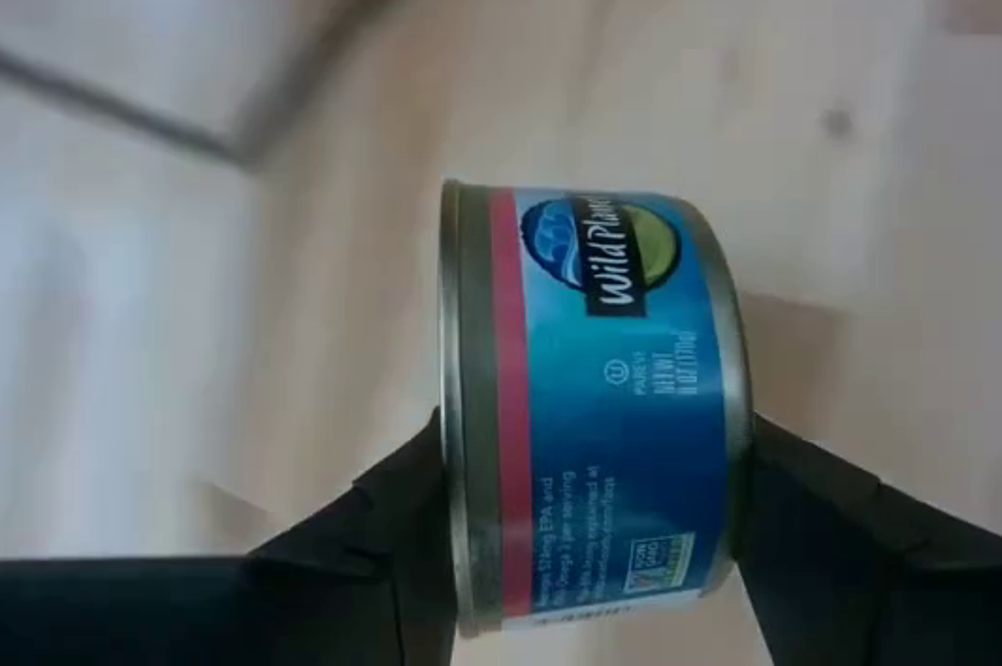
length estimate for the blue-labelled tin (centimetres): 6.7
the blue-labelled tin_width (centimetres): 4.3
